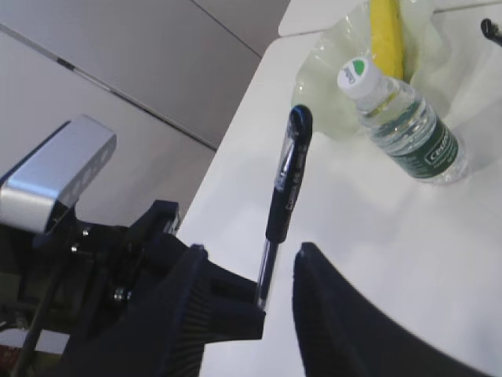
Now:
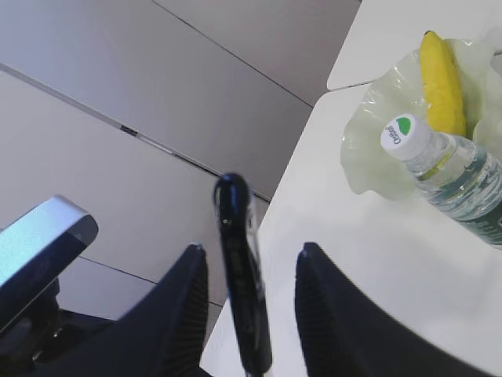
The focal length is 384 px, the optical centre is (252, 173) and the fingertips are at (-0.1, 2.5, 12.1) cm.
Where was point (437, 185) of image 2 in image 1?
[379, 123]
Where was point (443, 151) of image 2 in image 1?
[388, 93]
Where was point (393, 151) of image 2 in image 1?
[347, 90]
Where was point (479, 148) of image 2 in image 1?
[416, 92]
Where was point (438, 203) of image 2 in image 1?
[378, 140]
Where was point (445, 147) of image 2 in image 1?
[390, 89]
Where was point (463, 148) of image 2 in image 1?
[404, 92]
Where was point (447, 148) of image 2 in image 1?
[391, 91]
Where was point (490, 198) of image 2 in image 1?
[420, 136]
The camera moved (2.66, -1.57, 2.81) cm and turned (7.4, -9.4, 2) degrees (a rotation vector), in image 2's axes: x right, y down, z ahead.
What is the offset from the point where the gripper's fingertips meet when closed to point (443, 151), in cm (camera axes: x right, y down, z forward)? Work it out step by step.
Same point in image 1: (388, 93)
Lens distortion: small
With the camera's turn undone = (388, 93) rotated by (-7.4, 9.4, -2) degrees = (458, 134)
Parallax in y = 134 - 151 = -17 px
Pixels from centre = 134 - 173 = -39 px
Depth = (focal length × move down - pixels from centre × move ahead) / parallax = (384 × (-1.57) - (-39) × 2.81) / (-17) = (-602.88 - (-109.59)) / (-17) = -493.29 / (-17) = 29.0 cm
Right of the camera = (x - centre x) × depth / focal length = (443 - 252) × 29.0 / 384 = 14.4 cm
Down from the camera = (y - centre y) × depth / focal length = (151 - 173) × 29.0 / 384 = -1.7 cm
From the fingertips = (right, down, depth) - fingertips = (14.4, -1.7, 29.0) - (-0.1, 2.5, 12.1) = (14.5, -4.2, 16.9) cm
Is that point where the fingertips would close? no
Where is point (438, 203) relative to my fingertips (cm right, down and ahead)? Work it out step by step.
Same point in image 1: (378, 140)
Lens distortion: small
With the camera's turn undone = (378, 140) rotated by (-7.4, 9.4, -2) degrees = (451, 183)
Parallax in y = 183 - 203 = -20 px
Pixels from centre = 183 - 173 = 10 px
Depth = (focal length × move down - pixels from centre × move ahead) / parallax = (384 × (-1.57) - 10 × 2.81) / (-20) = (-602.88 - 28.1) / (-20) = -630.98 / (-20) = 31.5 cm
Right of the camera = (x - centre x) × depth / focal length = (438 - 252) × 31.5 / 384 = 15.3 cm
Down from the camera = (y - centre y) × depth / focal length = (203 - 173) × 31.5 / 384 = 2.5 cm
From the fingertips = (right, down, depth) - fingertips = (15.3, 2.5, 31.5) - (-0.1, 2.5, 12.1) = (15.4, 0.0, 19.4) cm
Is that point where the fingertips would close? no
